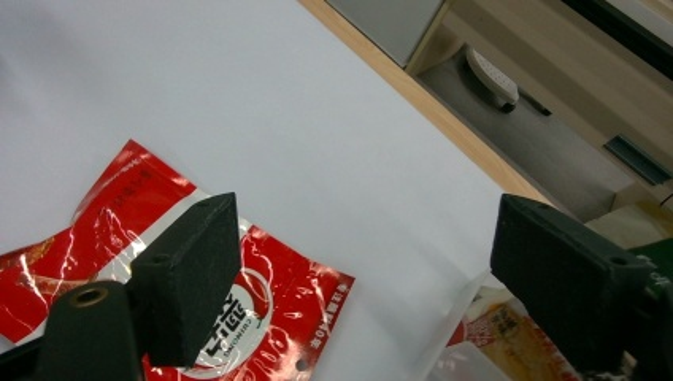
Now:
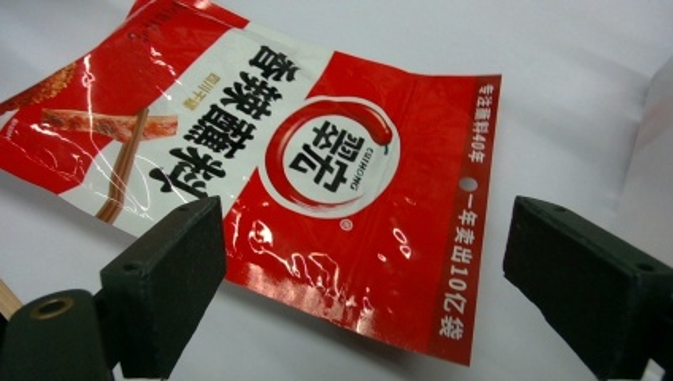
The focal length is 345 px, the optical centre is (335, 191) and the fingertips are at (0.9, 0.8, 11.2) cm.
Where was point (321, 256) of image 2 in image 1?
out of view
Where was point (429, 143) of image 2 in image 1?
[289, 324]
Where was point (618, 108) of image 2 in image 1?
[438, 303]
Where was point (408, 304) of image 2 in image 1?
out of view
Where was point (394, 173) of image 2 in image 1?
[256, 347]
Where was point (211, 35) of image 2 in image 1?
[166, 205]
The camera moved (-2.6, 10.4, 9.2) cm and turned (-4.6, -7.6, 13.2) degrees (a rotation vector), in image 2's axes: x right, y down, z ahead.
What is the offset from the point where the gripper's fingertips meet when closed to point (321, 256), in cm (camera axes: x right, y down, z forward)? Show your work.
Match in image 1: out of view, so can't triangulate
Depth by eye ≈ 13.5 cm
Right of the camera = (x - centre x) × depth / focal length = (321 - 335) × 13.5 / 345 = -0.5 cm
Down from the camera = (y - centre y) × depth / focal length = (256 - 191) × 13.5 / 345 = 2.5 cm
From the fingertips = (right, down, depth) - fingertips = (-0.5, 2.5, 13.5) - (0.9, 0.8, 11.2) = (-1.4, 1.7, 2.3) cm
Between the fingers? no
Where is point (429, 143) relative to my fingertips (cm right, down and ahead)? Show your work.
Match in image 1: (289, 324)
Lens distortion: small
Corrected for the turn = (289, 324) rotated by (4.6, 7.6, -13.2) degrees = (363, 294)
Parallax in y = 294 - 143 = 151 px
Pixels from centre = 294 - 191 = 103 px
Depth = (focal length × move down - pixels from centre × move ahead) / parallax = (345 × 10.4 - 103 × 9.2) / 151 = (3588 - 947.6) / 151 = 2640.4 / 151 = 17.5 cm
Right of the camera = (x - centre x) × depth / focal length = (429 - 335) × 17.5 / 345 = 4.8 cm
Down from the camera = (y - centre y) × depth / focal length = (143 - 191) × 17.5 / 345 = -2.4 cm
From the fingertips = (right, down, depth) - fingertips = (4.8, -2.4, 17.5) - (0.9, 0.8, 11.2) = (3.9, -3.2, 6.3) cm
Between the fingers? no
